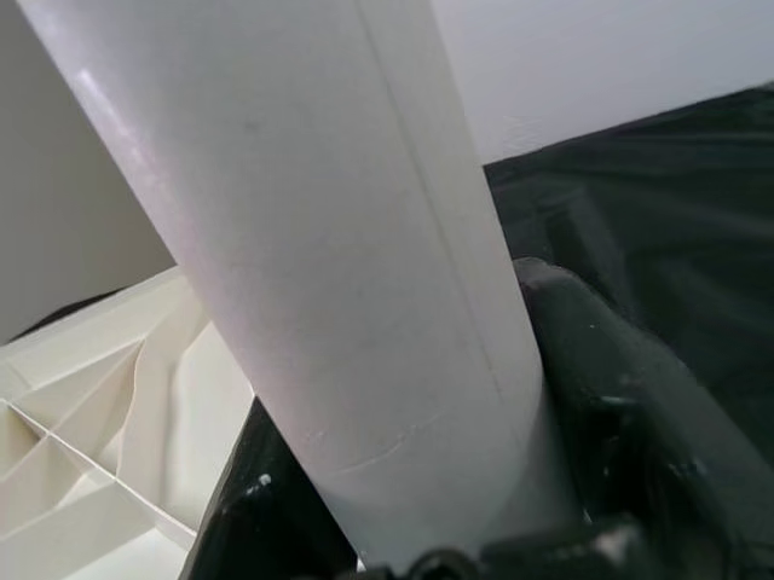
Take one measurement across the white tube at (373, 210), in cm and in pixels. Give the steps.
Physical span: about 4.0 cm
Opposite edges: (209, 310), (471, 151)
Span in the image = sqrt((471 - 209)^2 + (310 - 151)^2) = 306 px
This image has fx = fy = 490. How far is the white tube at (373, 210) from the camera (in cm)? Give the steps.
Depth = focal length * physical span / span in the image = 490 * 4.0 / 306 = 6.4 cm
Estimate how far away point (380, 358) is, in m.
0.054
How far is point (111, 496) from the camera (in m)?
0.296
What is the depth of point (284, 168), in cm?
6.1
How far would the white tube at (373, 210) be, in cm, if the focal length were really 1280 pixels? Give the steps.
Depth = focal length * physical span / span in the image = 1280 * 4.0 / 306 = 16.7 cm
